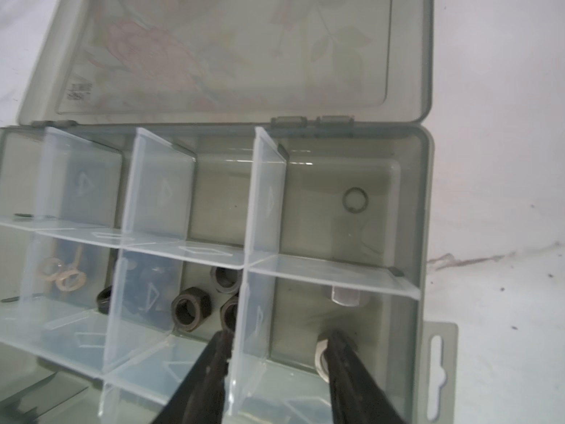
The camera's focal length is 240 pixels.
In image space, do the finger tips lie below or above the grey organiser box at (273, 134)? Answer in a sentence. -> The finger tips appear below the grey organiser box at (273, 134) in the 2D image.
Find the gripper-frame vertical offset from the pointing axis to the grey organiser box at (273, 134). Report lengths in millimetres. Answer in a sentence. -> The gripper's vertical error to the grey organiser box at (273, 134), expressed in its own frame, is 61 mm up.
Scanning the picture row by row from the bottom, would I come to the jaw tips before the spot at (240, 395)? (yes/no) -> No.
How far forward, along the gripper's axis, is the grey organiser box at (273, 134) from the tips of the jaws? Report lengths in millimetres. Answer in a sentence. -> The gripper's remaining advance to be level with the grey organiser box at (273, 134) is 69 mm.
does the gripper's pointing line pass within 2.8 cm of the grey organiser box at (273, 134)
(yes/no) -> no
